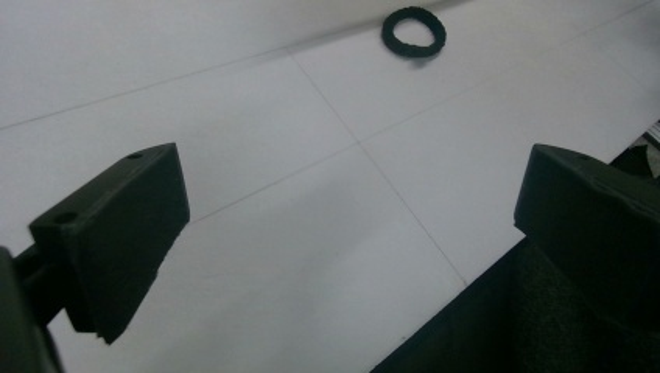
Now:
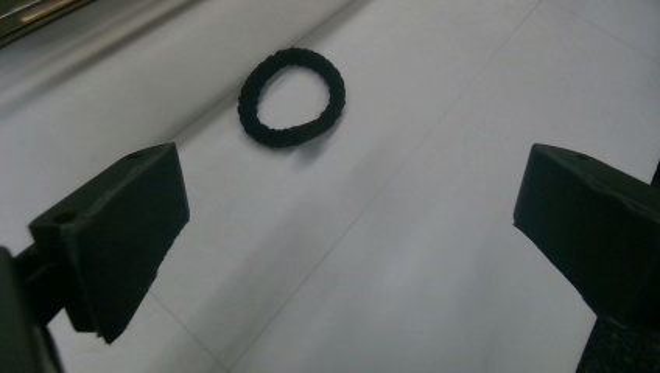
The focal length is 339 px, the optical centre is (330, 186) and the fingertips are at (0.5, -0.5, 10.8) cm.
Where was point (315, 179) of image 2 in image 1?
[419, 77]
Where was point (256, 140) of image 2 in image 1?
[388, 47]
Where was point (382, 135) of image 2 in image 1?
[461, 70]
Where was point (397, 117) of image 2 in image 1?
[472, 64]
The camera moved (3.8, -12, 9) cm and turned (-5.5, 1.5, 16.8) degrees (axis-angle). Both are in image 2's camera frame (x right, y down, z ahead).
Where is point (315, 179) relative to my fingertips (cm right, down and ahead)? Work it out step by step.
Match in image 1: (419, 77)
Lens distortion: small
Without the rotation = (419, 77) rotated by (5.5, -1.5, -16.8) degrees = (372, 20)
Shift in y = 20 − 179 = -159 px
Pixels from centre = 20 − 186 = -166 px
Depth = (focal length × move down − pixels from centre × move ahead) / shift = (339 × (-12) − (-166) × 9) / (-159) = (-4068 − (-1494)) / (-159) = -2574 / (-159) = 16.2 cm
Right of the camera = (x − centre x) × depth / focal length = (315 − 330) × 16.2 / 339 = -0.7 cm
Down from the camera = (y − centre y) × depth / focal length = (179 − 186) × 16.2 / 339 = -0.3 cm
Offset = (right, down, depth) − fingertips = (-0.7, -0.3, 16.2) − (0.5, -0.5, 10.8) = (-1.2, 0.2, 5.4) cm
Would closing now pinch that exact spot? no
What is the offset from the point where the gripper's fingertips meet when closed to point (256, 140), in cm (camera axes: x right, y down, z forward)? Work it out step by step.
Match in image 1: (388, 47)
Lens distortion: small
Without the rotation = (388, 47) rotated by (5.5, -1.5, -16.8) degrees = (332, -2)
Shift in y = -2 − 140 = -142 px
Pixels from centre = -2 − 186 = -188 px
Depth = (focal length × move down − pixels from centre × move ahead) / shift = (339 × (-12) − (-188) × 9) / (-142) = (-4068 − (-1692)) / (-142) = -2376 / (-142) = 16.7 cm
Right of the camera = (x − centre x) × depth / focal length = (256 − 330) × 16.7 / 339 = -3.6 cm
Down from the camera = (y − centre y) × depth / focal length = (140 − 186) × 16.7 / 339 = -2.3 cm
Offset = (right, down, depth) − fingertips = (-3.6, -2.3, 16.7) − (0.5, -0.5, 10.8) = (-4.1, -1.8, 5.9) cm
Would closing now pinch that exact spot? no
